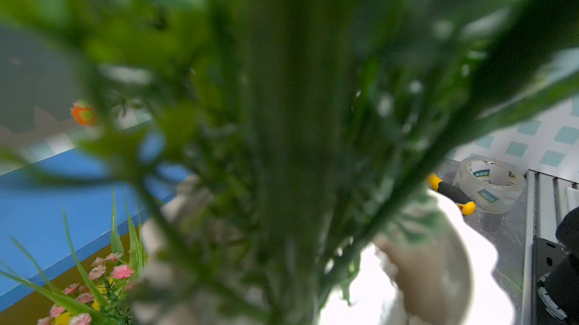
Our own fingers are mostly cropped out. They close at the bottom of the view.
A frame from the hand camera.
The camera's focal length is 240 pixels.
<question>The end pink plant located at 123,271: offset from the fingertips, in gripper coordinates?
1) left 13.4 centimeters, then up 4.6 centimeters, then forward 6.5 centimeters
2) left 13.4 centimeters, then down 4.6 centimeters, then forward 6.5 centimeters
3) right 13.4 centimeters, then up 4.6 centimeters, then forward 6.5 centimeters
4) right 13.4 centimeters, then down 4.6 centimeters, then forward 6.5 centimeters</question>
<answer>2</answer>
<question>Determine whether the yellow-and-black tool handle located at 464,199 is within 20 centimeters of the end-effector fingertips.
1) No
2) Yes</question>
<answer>1</answer>
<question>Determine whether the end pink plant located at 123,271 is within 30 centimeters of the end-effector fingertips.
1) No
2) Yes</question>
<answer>2</answer>
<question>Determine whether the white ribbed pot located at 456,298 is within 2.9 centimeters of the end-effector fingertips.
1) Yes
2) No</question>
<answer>2</answer>
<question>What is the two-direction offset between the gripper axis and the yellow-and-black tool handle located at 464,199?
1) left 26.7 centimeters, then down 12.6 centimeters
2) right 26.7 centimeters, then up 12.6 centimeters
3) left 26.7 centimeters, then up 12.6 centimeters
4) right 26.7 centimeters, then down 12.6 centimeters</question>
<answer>4</answer>
